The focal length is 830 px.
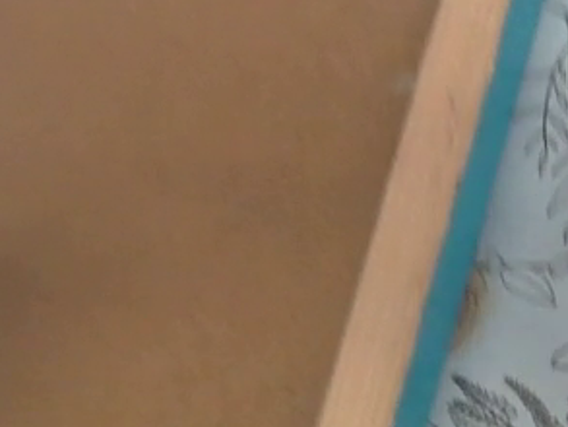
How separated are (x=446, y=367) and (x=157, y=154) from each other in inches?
3.44

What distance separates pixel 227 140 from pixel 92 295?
51mm

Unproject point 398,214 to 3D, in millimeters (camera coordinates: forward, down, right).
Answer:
(166, 0, 22)

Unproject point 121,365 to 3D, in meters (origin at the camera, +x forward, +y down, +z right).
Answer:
(0.194, 0.036, -0.039)

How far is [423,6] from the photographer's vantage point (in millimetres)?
188

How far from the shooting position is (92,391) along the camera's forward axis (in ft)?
0.644

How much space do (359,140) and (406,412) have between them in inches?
2.37

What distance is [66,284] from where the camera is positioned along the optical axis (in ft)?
0.686

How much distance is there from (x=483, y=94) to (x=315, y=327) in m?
0.058

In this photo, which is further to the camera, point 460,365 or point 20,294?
point 20,294

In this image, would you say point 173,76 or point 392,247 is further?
point 173,76

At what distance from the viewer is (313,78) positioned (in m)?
0.195

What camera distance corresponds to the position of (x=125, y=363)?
19.4 centimetres

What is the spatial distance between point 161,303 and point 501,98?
3.45 inches

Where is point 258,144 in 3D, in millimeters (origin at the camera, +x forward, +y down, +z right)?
(196, -16, -6)

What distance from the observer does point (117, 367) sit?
0.639 feet

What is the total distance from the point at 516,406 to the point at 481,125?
0.181 feet

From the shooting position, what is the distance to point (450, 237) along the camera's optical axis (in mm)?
162

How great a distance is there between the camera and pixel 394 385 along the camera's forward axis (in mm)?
156

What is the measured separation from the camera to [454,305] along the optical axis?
0.548ft
